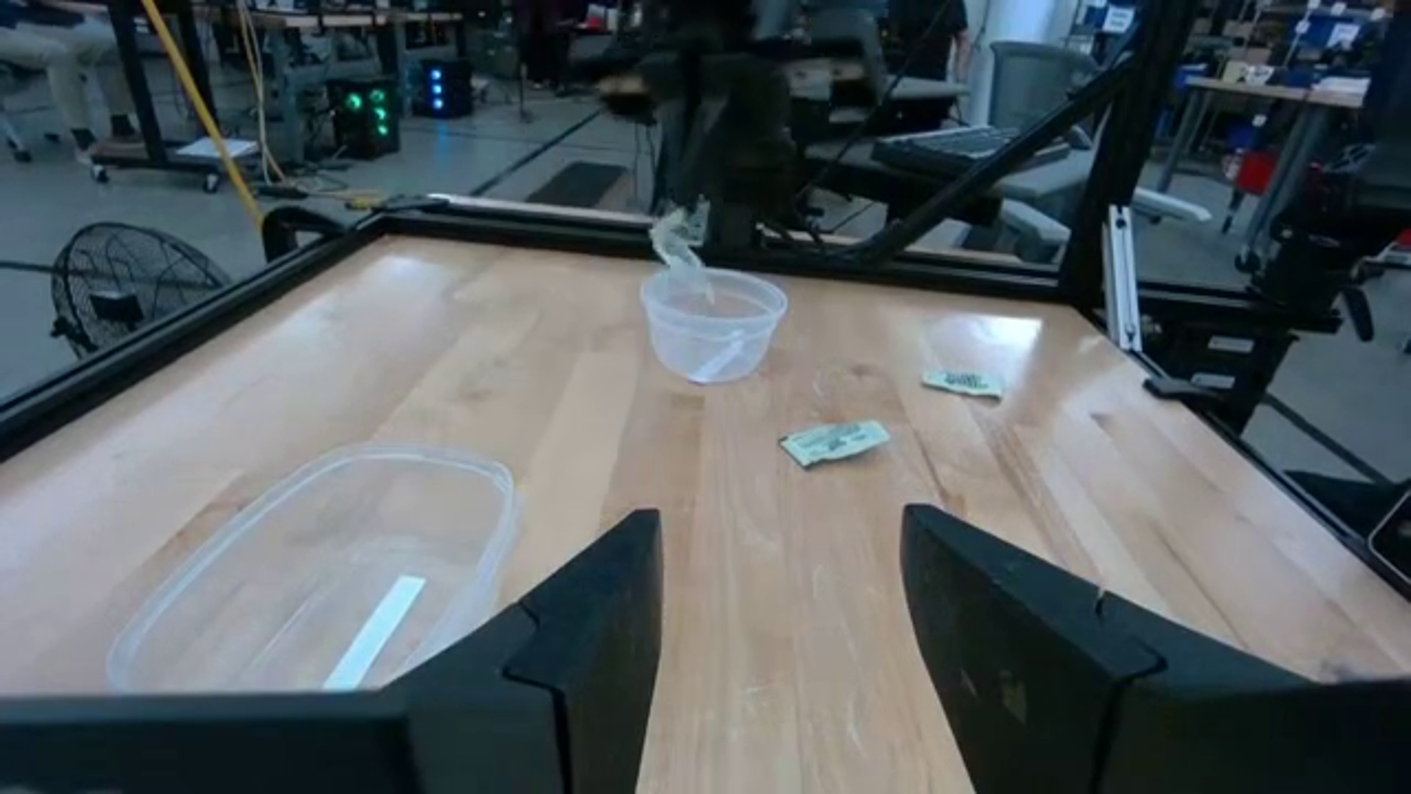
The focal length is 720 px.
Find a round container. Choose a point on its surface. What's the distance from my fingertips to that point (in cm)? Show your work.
Where the fingertips would meet: pixel (777, 529), depth: about 11.0 cm
Round container: pixel (713, 334), depth: about 49.5 cm
Forward = object depth - fingertip depth = 49.5 - 11.0 = 38.5 cm
Right of the fingertips: about -0.9 cm
Down from the fingertips: about -6.8 cm
Total distance = sqrt(forward^2 + right^2 + down^2) = sqrt(38.5^2 + (-0.9)^2 + (-6.8)^2) = 39.1 cm
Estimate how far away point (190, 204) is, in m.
3.210
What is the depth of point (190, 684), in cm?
26.0
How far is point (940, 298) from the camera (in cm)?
72.4
